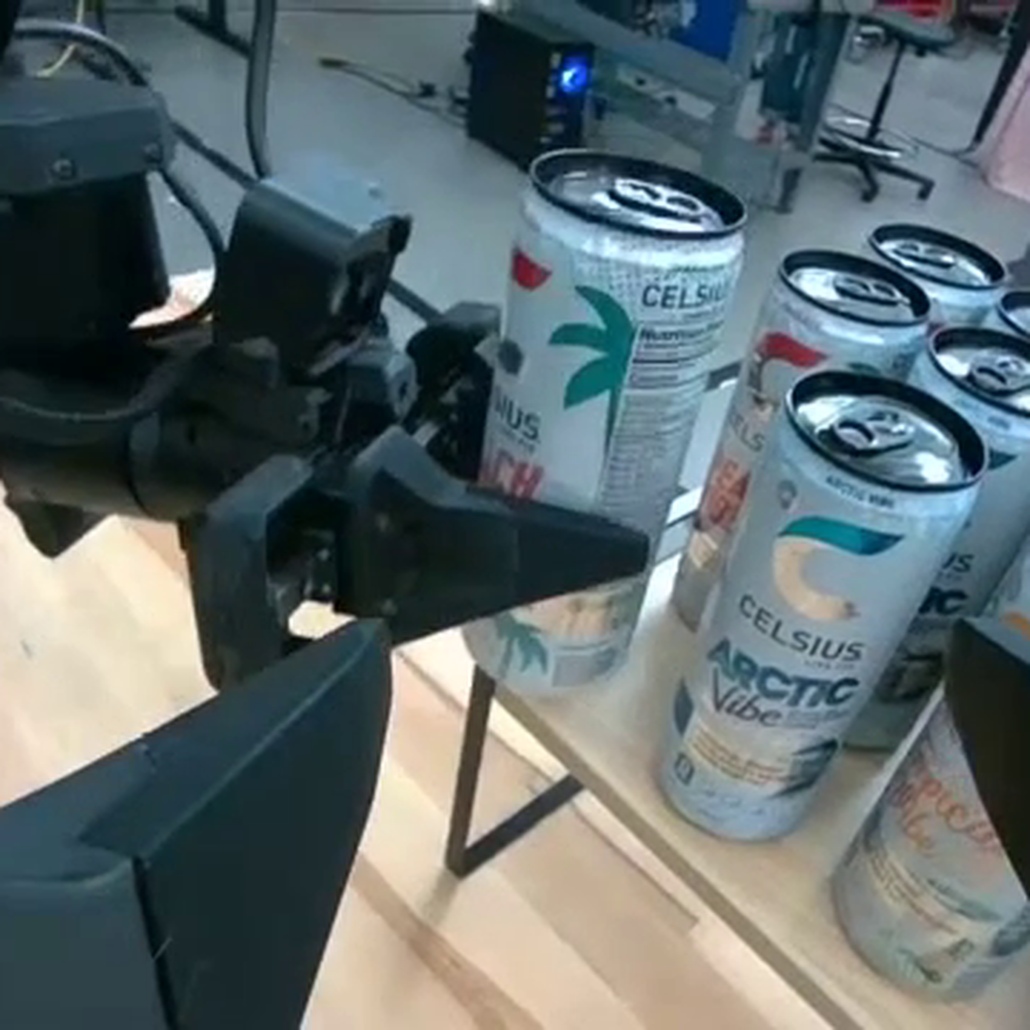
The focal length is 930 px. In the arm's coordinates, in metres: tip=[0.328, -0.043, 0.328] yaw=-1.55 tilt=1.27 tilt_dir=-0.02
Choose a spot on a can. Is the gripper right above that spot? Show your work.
Can: pixel (605, 401)
Going straight down, the gripper lands: below the picture
Error right in the picture ≈ -0.004 m
Error up in the picture ≈ 0.122 m
Picture right, in the arm's axes = (cos(yaw), sin(yaw)) = (cos(-1.55), sin(-1.55)) = (0.021, -1.000)
Picture up, in the arm's axes = (-sin(yaw), cos(yaw)) = (1.000, 0.021)
Move = error right × picture right + error up × picture up = -0.004 × (0.021, -1.000) + 0.122 × (1.000, 0.021) = (0.122, 0.007) m
Target = tip + move = (0.328, -0.043) + (0.122, 0.007) = (0.450, -0.036) m
Length of the move = √(0.122² + 0.007²) = 0.122 m
Lined up (within 0.02 m)? 0.122 ≥ 0.02, so no
